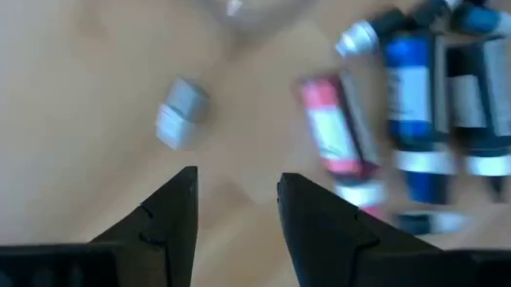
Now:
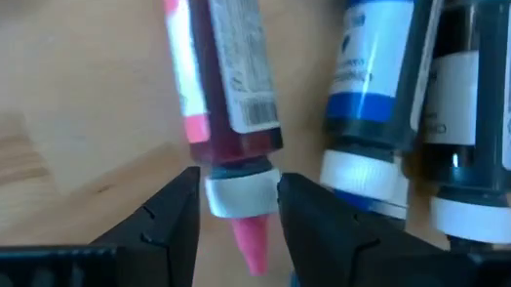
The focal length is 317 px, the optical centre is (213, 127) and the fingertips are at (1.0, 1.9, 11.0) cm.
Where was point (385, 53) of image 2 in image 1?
[416, 98]
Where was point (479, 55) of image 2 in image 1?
[473, 76]
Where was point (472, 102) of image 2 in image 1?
[476, 103]
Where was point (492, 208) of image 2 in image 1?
[499, 157]
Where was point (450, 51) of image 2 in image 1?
[457, 74]
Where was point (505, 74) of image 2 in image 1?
[492, 84]
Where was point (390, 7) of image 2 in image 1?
[413, 72]
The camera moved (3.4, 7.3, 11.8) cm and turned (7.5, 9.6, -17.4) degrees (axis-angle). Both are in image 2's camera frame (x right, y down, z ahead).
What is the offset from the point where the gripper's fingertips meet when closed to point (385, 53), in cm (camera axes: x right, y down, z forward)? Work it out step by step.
In image 1: (416, 98)
Lens distortion: small
Corrected for the turn = (416, 98) rotated by (-7.5, -9.6, 17.4) degrees = (343, 189)
Parallax in y = 189 - 53 = 136 px
Pixels from centre = 189 - 127 = 62 px
Depth = (focal length * move down - pixels from centre * move ahead) / parallax = (317 * 7.3 - 62 * 11.8) / 136 = (2314.1 - 731.6) / 136 = 1582.5 / 136 = 11.6 cm
Right of the camera = (x - centre x) * depth / focal length = (385 - 213) * 11.6 / 317 = 6.3 cm
Down from the camera = (y - centre y) * depth / focal length = (53 - 127) * 11.6 / 317 = -2.7 cm
From the fingertips = (right, down, depth) - fingertips = (6.3, -2.7, 11.6) - (1.0, 1.9, 11.0) = (5.3, -4.6, 0.6) cm
If I closed now, would that point be between the fingertips? no
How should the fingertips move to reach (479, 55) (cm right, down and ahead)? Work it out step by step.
In image 1: (473, 76)
Lens distortion: small
Corrected for the turn = (473, 76) rotated by (-7.5, -9.6, 17.4) degrees = (392, 184)
Parallax in y = 184 - 55 = 129 px
Pixels from centre = 184 - 127 = 57 px
Depth = (focal length * move down - pixels from centre * move ahead) / parallax = (317 * 7.3 - 57 * 11.8) / 129 = (2314.1 - 672.6) / 129 = 1641.5 / 129 = 12.7 cm
Right of the camera = (x - centre x) * depth / focal length = (479 - 213) * 12.7 / 317 = 10.7 cm
Down from the camera = (y - centre y) * depth / focal length = (55 - 127) * 12.7 / 317 = -2.9 cm
From the fingertips = (right, down, depth) - fingertips = (10.7, -2.9, 12.7) - (1.0, 1.9, 11.0) = (9.7, -4.8, 1.7) cm
If I closed now, would that point be between the fingertips? no
